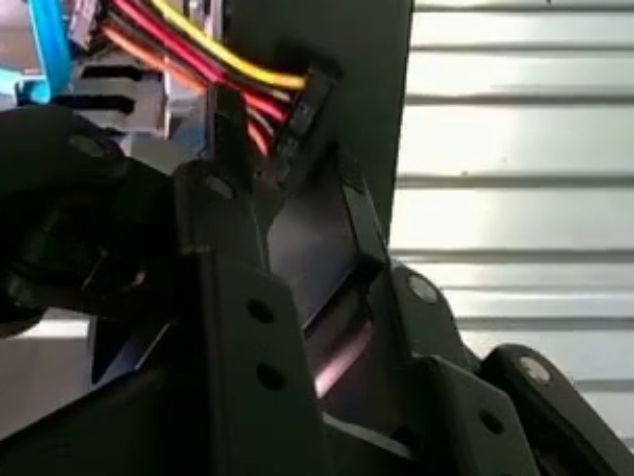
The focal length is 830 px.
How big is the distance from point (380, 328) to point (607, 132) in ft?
0.946

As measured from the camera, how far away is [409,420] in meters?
0.104

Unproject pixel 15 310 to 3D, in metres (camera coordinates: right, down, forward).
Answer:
(-0.041, 0.010, 0.108)

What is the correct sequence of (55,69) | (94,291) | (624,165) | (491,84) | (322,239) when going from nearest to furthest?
(94,291) → (322,239) → (55,69) → (491,84) → (624,165)

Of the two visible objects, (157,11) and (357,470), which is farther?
(157,11)

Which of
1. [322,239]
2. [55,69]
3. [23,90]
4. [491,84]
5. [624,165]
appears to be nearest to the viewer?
[322,239]

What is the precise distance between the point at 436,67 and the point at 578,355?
0.178 m

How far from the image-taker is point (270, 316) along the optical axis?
96mm

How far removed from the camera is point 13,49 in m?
0.290

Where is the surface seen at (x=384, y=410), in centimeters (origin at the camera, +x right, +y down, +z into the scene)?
(0.9, 2.3, 11.1)

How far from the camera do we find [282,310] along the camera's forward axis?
9.8 cm

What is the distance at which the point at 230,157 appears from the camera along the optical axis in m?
0.137

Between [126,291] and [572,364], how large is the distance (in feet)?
1.214

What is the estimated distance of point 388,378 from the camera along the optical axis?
0.376 ft

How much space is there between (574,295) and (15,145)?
0.365 meters

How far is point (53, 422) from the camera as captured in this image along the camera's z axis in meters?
0.076

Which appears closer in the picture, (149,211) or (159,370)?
(159,370)

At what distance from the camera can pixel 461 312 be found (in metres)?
0.424

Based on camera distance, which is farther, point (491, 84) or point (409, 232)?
point (409, 232)

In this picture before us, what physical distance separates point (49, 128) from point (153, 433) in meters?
0.048

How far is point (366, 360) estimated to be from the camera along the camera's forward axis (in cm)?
12.3

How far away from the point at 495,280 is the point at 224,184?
1.007 ft

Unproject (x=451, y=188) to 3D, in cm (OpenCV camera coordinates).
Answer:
(6.0, -2.3, 38.8)
